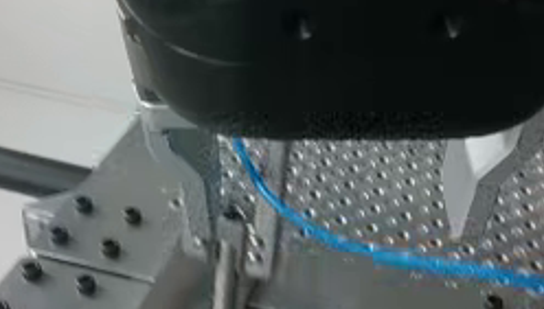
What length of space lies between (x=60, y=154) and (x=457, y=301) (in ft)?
4.649

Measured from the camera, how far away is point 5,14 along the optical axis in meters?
1.733

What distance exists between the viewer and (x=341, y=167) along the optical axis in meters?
0.465

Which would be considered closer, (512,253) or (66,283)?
(66,283)

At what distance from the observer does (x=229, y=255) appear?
223mm

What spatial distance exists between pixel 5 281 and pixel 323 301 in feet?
0.546

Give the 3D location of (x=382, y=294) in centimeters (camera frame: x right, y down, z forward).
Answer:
(6.1, 7.8, 36.5)

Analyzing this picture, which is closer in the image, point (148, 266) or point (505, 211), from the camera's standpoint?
point (148, 266)

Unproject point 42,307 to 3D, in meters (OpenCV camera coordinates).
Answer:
(-0.115, 0.077, 0.334)

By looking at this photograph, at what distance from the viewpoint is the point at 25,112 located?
5.830ft

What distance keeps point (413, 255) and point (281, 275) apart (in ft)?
0.273

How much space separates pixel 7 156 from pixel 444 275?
31.3cm

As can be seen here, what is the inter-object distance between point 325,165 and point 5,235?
43.78 inches

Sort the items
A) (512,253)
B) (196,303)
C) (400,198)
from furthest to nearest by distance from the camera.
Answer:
(400,198) → (512,253) → (196,303)

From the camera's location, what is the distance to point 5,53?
1801mm

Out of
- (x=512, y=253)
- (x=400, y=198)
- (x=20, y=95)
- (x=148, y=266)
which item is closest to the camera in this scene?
(x=148, y=266)

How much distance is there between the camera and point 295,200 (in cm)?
42.9

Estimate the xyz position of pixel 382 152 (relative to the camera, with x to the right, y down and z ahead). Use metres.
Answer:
(0.081, -0.002, 0.489)

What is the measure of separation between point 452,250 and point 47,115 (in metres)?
1.558

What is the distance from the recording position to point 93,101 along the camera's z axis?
1.817m

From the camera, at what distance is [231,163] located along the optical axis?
45.5 centimetres

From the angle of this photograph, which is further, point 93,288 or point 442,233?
point 442,233

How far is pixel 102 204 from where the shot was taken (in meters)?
0.405
